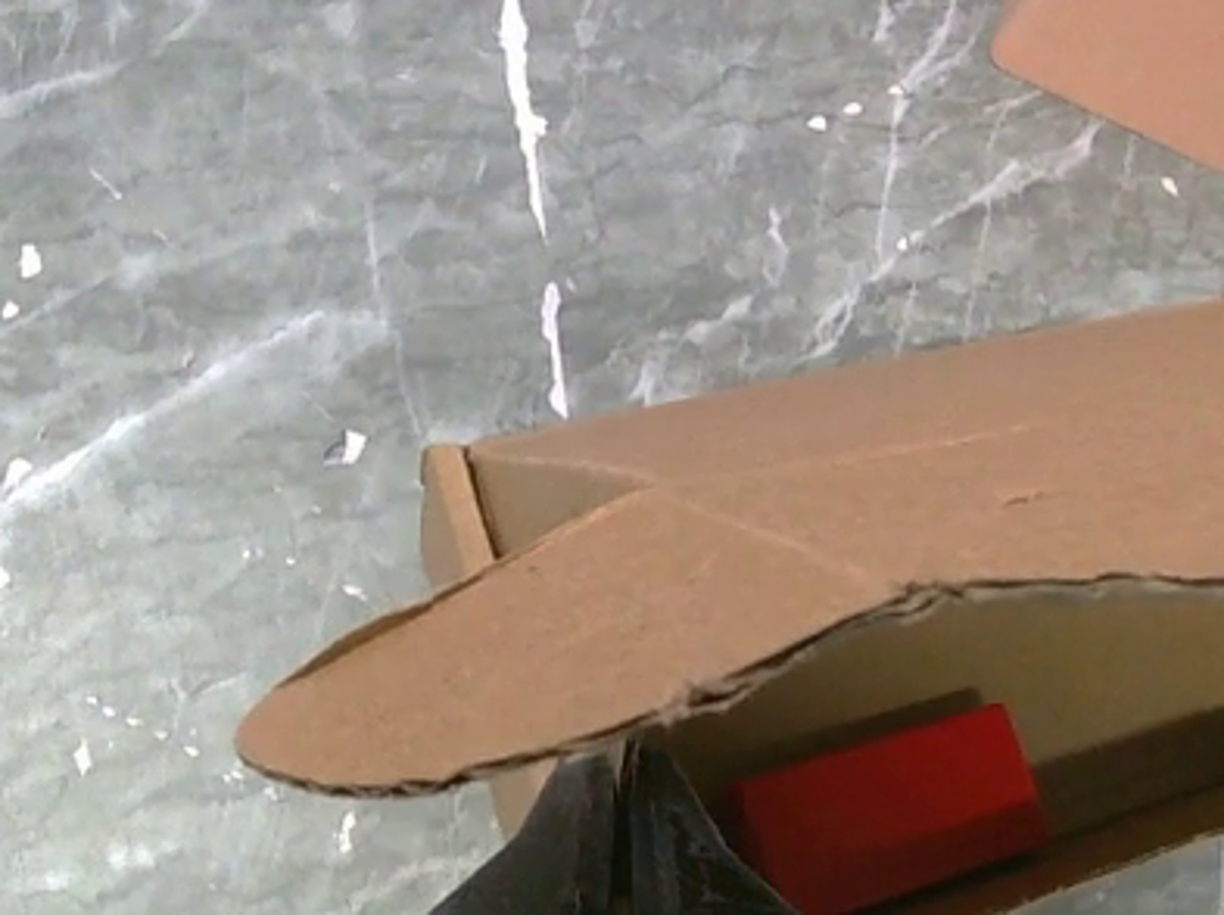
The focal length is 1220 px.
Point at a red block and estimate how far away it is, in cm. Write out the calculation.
Pixel: (895, 807)
Opposite edges: (862, 743), (911, 890)
Apparent span = √((911 − 862)² + (890 − 743)²) = 155 px
Physical span ≈ 2.9 cm
Depth = focal length × physical span ÷ apparent span = 1220 × 2.9 ÷ 155 = 22.8 cm
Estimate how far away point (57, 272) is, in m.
0.233
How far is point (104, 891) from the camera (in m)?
0.206
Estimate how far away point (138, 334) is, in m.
0.234
